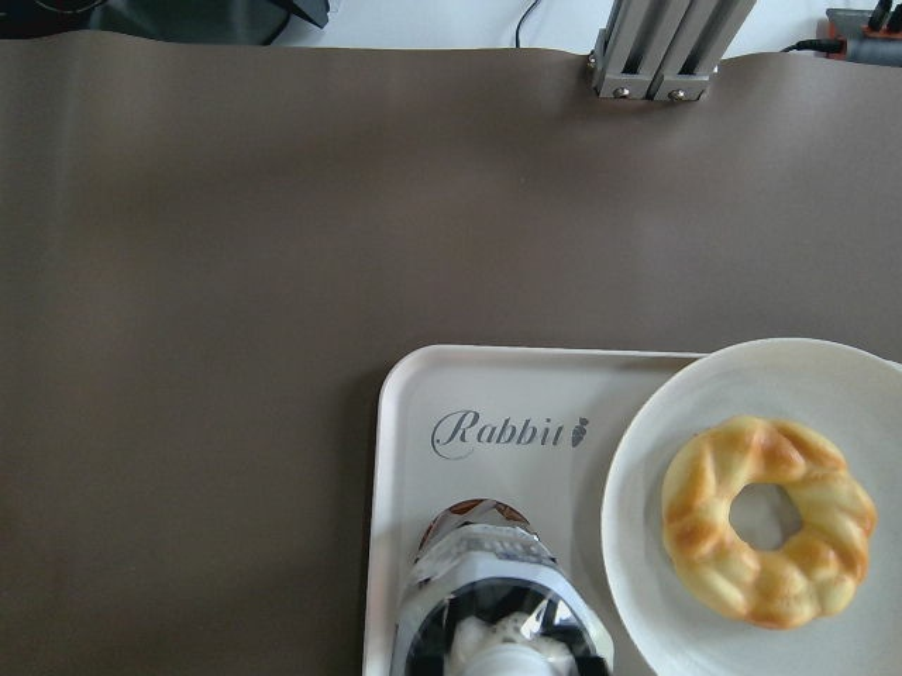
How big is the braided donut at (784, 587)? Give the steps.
True span ~ 9.7 cm
Opposite edges: (663, 503), (867, 541)
Span in pixels = sqrt((867 - 663)**2 + (541 - 503)**2) = 208 px
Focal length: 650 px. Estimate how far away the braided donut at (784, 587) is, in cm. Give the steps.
Distance from the camera = focal length * true span / span in pixels = 650 * 9.7 / 208 = 30.3 cm
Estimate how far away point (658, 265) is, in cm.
38.1
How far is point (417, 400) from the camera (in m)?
0.368
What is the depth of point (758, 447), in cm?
32.8
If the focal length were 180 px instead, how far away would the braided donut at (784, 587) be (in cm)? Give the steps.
Distance from the camera = focal length * true span / span in pixels = 180 * 9.7 / 208 = 8.4 cm
